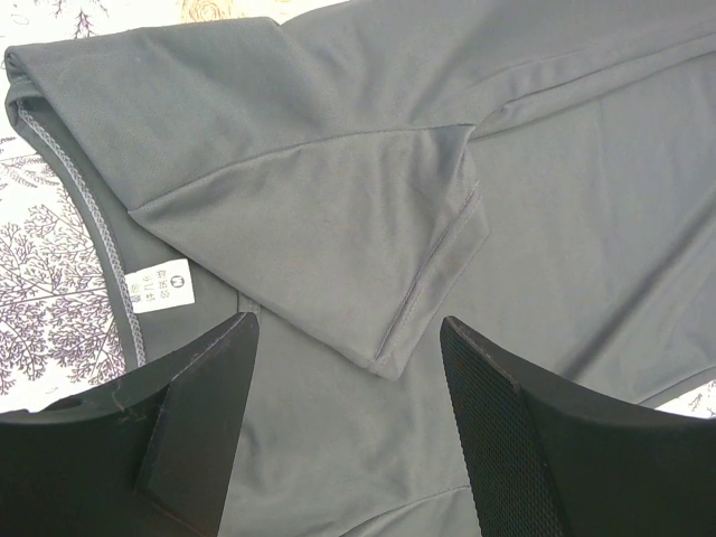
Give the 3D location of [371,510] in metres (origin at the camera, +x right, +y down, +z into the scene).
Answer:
(0.014, 0.152, 0.278)

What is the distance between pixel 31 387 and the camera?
0.22m

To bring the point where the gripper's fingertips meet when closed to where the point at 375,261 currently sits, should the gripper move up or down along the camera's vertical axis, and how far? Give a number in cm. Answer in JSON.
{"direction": "up", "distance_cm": 2.5}

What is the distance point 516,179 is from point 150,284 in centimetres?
23.0

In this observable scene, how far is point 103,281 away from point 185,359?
5.85 inches

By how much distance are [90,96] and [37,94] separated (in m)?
0.02

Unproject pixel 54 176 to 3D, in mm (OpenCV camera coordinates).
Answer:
(-142, -47, 209)

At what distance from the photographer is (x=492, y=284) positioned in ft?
0.95

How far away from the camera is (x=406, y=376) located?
0.28 metres

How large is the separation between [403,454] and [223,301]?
0.498ft

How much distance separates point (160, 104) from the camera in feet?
0.72

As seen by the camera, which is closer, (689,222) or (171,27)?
(171,27)

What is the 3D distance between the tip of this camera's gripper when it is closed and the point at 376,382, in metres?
0.13

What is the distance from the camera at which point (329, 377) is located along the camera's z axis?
0.26 metres

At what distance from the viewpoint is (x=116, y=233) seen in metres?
0.22

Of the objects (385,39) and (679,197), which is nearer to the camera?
(385,39)

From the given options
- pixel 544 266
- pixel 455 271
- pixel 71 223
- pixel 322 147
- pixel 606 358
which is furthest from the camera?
pixel 606 358

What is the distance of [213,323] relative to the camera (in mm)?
239

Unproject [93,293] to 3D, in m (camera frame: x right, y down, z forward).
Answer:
(-0.129, 0.011, 0.220)

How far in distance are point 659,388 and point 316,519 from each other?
0.29 m

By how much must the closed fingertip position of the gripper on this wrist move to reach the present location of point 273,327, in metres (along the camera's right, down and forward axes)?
(-0.041, 0.013, 0.099)

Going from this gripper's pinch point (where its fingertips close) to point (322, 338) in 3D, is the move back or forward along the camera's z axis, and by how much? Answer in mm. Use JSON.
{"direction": "forward", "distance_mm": 109}

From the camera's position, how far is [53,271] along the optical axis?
8.41 inches

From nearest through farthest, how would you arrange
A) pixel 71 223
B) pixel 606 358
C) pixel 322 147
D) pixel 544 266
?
pixel 71 223 → pixel 322 147 → pixel 544 266 → pixel 606 358

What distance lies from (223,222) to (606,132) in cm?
26.6

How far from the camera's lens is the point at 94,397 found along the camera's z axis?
78 mm

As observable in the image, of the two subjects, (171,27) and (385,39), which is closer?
(171,27)
